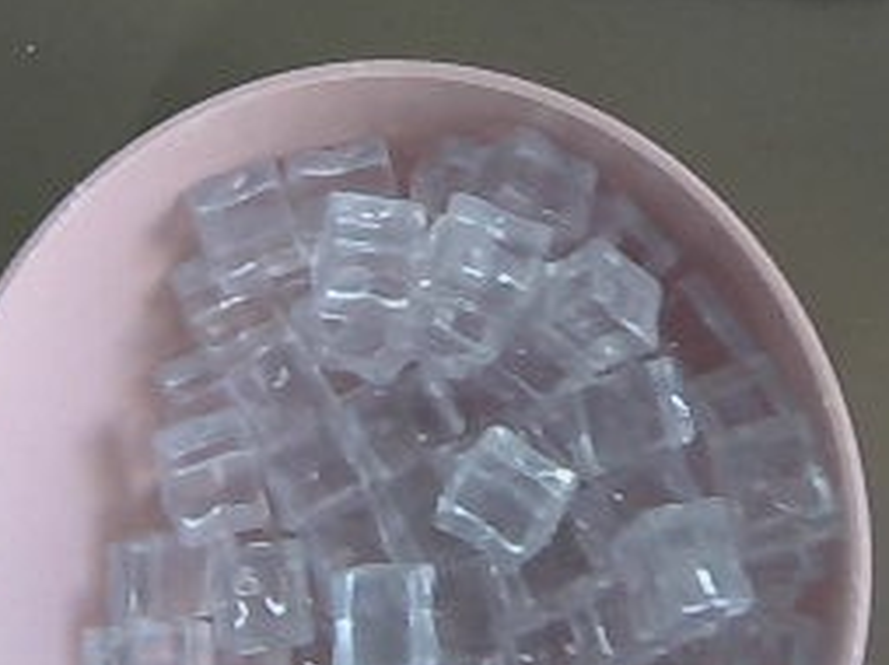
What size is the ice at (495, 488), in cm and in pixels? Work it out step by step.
Real size ≈ 2.7 cm
Edge pixels: (452, 467), (559, 521)
Size in the image = √((559 - 452)² + (521 - 467)²) = 120 px
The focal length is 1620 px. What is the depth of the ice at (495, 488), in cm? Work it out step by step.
Distance from the camera = focal length × real size / size in the image = 1620 × 2.7 / 120 = 36.5 cm
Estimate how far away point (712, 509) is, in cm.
35.6
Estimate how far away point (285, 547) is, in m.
0.382
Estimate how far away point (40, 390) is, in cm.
36.5
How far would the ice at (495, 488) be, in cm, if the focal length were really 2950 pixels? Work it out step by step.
Distance from the camera = focal length × real size / size in the image = 2950 × 2.7 / 120 = 66.4 cm
